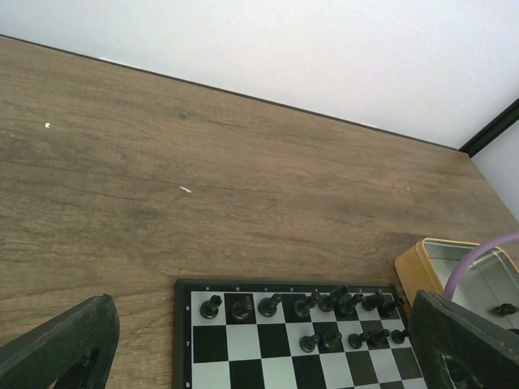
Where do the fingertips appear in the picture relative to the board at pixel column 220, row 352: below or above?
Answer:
The fingertips appear above the board at pixel column 220, row 352 in the picture.
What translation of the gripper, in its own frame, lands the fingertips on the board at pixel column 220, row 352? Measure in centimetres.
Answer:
The fingertips will meet the board at pixel column 220, row 352 after a gripper-frame move of 3.8 cm to the left, 17.4 cm down and 12.6 cm forward.
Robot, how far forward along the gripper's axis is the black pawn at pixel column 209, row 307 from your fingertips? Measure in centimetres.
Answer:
I'd say 15.4 cm.
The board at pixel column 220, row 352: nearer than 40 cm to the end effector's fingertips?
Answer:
Yes.
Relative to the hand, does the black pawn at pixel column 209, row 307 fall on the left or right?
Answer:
The black pawn at pixel column 209, row 307? left.
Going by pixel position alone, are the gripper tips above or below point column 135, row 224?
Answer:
The gripper tips appear below point column 135, row 224 in the 2D image.
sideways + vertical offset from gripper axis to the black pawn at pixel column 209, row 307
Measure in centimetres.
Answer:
Go 5.1 cm to the left and 14.7 cm down.
